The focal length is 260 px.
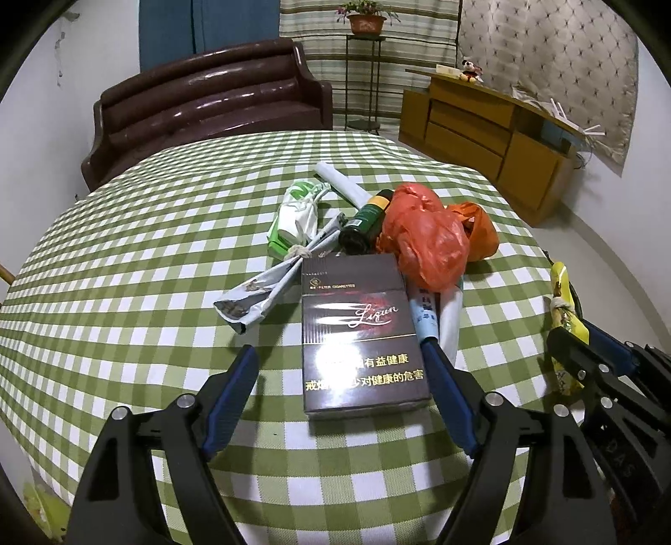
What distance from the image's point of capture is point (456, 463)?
8.7 centimetres

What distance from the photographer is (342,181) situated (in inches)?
8.83

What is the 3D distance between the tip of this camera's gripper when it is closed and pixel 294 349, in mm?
23

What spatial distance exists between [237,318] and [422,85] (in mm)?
2369

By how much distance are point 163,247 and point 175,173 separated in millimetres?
198

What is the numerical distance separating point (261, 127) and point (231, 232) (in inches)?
63.32

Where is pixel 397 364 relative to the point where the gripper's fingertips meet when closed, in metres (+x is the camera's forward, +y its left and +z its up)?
(-0.027, -0.025, 0.000)

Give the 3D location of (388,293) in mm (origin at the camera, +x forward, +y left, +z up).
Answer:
(127, -24, -6)

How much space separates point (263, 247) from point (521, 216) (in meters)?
1.557

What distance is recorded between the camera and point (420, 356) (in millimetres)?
105

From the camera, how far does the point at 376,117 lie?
184.6 cm

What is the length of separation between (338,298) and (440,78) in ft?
5.853

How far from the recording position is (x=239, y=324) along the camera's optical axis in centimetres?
11.7

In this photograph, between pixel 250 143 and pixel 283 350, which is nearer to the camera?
pixel 283 350

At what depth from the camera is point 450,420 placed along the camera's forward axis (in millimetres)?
74

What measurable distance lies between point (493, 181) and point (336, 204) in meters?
1.517

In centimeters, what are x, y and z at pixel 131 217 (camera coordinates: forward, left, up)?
(22.2, 24.3, 7.5)

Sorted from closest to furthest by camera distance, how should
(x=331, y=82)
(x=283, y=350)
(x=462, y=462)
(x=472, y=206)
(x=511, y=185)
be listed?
(x=462, y=462)
(x=283, y=350)
(x=472, y=206)
(x=511, y=185)
(x=331, y=82)

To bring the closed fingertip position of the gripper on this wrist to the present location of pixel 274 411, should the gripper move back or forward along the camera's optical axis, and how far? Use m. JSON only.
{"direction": "back", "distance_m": 0.023}

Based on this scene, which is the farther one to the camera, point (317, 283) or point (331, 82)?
point (331, 82)

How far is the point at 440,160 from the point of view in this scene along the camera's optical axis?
1602 mm

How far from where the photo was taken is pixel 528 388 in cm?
10.7

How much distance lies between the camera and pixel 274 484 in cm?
8.3

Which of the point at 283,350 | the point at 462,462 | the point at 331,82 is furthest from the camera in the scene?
the point at 331,82

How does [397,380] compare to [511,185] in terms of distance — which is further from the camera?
[511,185]

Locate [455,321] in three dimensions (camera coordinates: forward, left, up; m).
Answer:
(0.123, -0.060, -0.021)

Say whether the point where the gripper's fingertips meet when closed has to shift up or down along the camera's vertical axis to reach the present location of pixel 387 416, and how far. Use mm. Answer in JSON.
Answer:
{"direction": "down", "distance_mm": 27}
